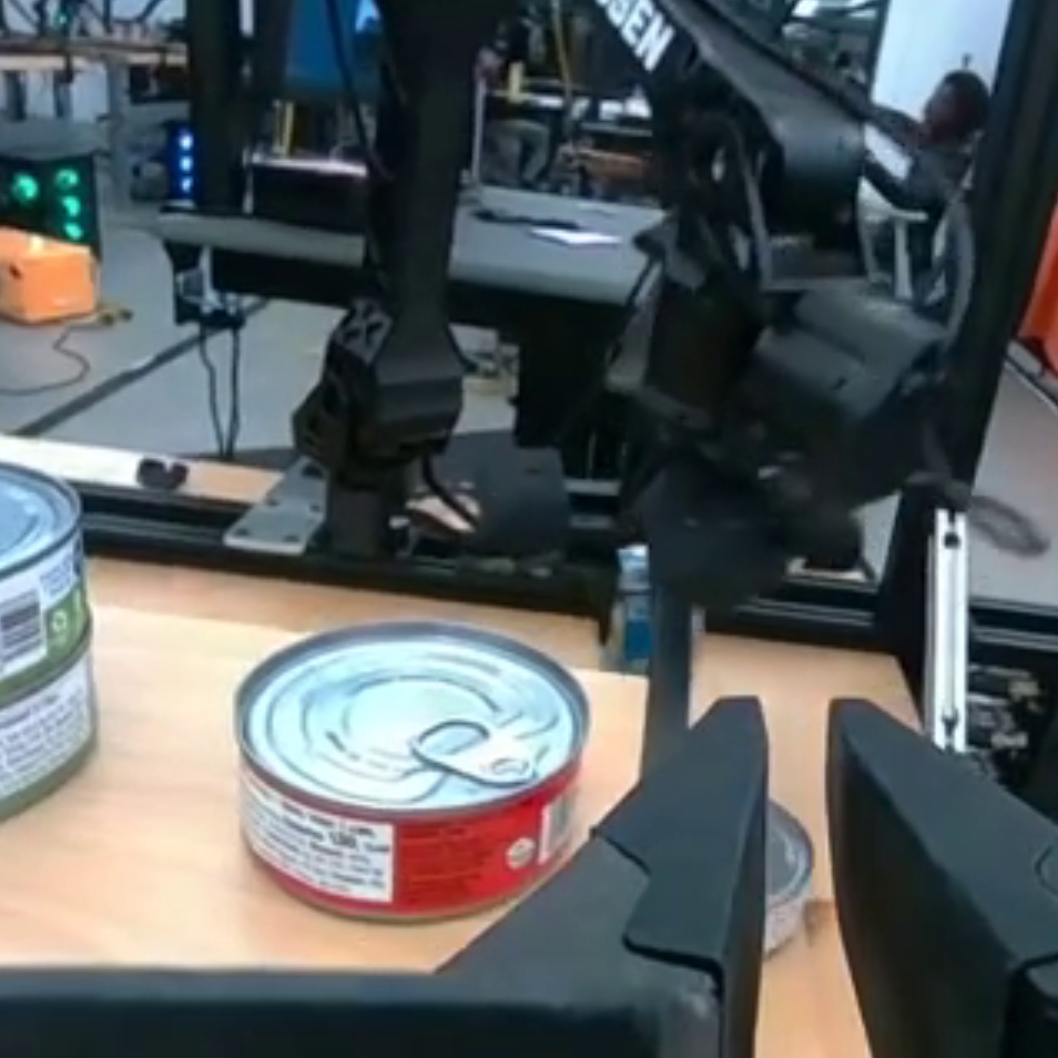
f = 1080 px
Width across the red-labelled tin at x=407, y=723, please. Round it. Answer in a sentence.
The red-labelled tin at x=407, y=723 is approximately 8 cm in width.
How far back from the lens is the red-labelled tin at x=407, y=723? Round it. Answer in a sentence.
The depth of the red-labelled tin at x=407, y=723 is 27 cm.
